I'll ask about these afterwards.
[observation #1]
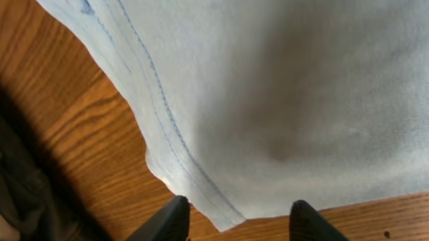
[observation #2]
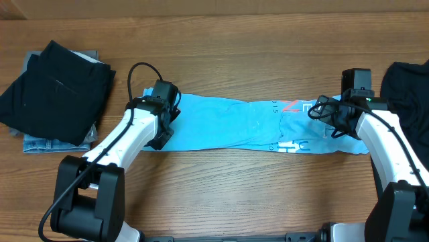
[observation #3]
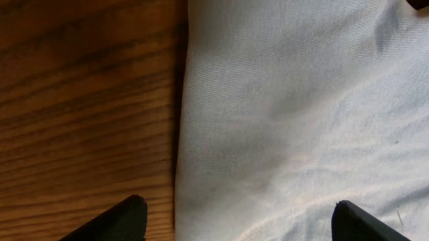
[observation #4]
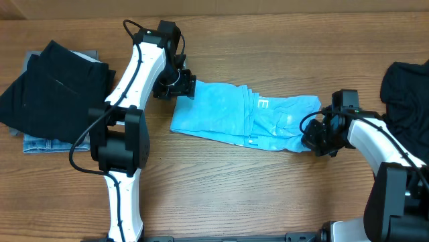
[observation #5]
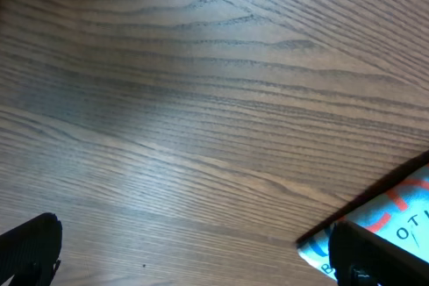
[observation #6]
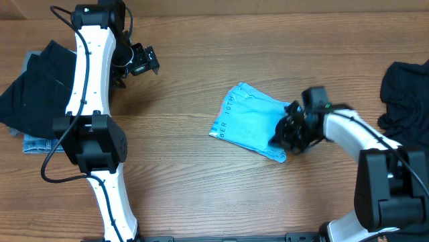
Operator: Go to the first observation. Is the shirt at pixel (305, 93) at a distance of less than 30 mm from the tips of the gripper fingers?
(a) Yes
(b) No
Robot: (b) No
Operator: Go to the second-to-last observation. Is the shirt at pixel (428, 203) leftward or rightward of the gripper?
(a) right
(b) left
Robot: (a) right
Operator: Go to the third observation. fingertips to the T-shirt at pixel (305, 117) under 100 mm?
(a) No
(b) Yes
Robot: (b) Yes
